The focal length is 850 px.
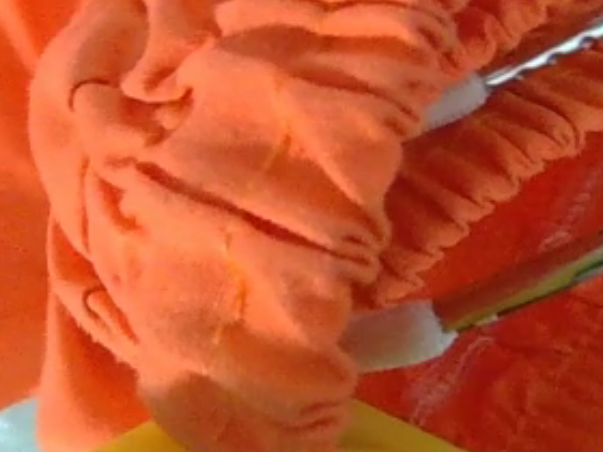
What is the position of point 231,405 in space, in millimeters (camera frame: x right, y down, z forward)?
(-6, 15, 72)

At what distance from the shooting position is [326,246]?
6.9 cm

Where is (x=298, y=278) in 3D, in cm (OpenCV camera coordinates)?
(0.0, 0.4, 6.9)

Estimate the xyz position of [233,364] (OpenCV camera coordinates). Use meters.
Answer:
(-0.006, 0.011, 0.071)

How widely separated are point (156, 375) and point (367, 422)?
23 millimetres

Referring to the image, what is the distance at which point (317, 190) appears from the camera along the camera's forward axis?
0.232ft

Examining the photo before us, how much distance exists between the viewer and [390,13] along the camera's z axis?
0.070 m

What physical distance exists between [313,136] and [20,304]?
0.753 ft

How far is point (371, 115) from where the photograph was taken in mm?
69

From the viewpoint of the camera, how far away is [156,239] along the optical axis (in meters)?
0.077

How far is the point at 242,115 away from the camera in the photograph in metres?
0.074

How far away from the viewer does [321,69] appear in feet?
0.235

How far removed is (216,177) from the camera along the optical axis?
74 mm

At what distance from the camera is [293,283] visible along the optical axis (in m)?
0.069
